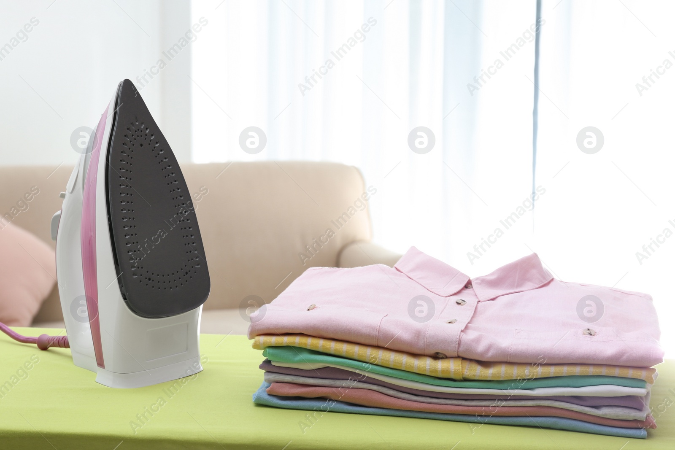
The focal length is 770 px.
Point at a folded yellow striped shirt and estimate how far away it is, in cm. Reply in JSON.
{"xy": [447, 364], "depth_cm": 63.6}
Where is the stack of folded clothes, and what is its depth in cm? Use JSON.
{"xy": [461, 348], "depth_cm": 63.5}
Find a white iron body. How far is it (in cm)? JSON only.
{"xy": [114, 319], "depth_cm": 71.7}
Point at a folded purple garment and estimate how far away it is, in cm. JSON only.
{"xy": [441, 394], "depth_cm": 64.8}
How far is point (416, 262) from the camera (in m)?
0.857
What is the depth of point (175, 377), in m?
0.745
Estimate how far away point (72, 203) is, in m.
0.781
